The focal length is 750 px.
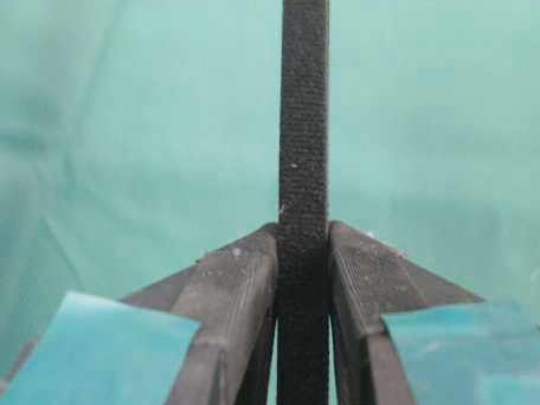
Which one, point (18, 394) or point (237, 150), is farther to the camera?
point (237, 150)

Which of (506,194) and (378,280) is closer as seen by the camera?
(378,280)

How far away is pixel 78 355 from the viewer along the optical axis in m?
0.077

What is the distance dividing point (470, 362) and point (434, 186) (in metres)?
0.237

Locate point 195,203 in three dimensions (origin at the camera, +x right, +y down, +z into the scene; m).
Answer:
(-0.029, 0.000, 0.301)

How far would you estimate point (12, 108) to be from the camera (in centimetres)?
32.0

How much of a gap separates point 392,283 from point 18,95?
258mm

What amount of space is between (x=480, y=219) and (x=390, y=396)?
9.45 inches

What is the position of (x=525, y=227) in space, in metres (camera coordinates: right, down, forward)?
(0.102, 0.010, 0.299)

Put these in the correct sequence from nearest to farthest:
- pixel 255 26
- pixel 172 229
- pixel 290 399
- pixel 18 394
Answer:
pixel 18 394, pixel 290 399, pixel 172 229, pixel 255 26

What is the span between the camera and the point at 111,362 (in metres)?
0.076

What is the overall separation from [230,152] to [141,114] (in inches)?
1.65

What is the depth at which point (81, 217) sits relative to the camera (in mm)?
298

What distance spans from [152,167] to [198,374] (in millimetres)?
239

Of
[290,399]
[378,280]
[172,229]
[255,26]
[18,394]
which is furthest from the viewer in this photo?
[255,26]

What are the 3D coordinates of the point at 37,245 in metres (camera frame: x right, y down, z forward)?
(-0.089, 0.017, 0.292)

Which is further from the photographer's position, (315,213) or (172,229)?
(172,229)

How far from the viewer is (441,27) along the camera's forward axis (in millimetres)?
342

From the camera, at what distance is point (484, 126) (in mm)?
319

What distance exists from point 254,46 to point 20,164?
111 mm

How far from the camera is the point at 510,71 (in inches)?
13.08

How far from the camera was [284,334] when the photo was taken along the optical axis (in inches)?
5.43

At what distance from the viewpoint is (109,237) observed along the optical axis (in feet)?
0.966
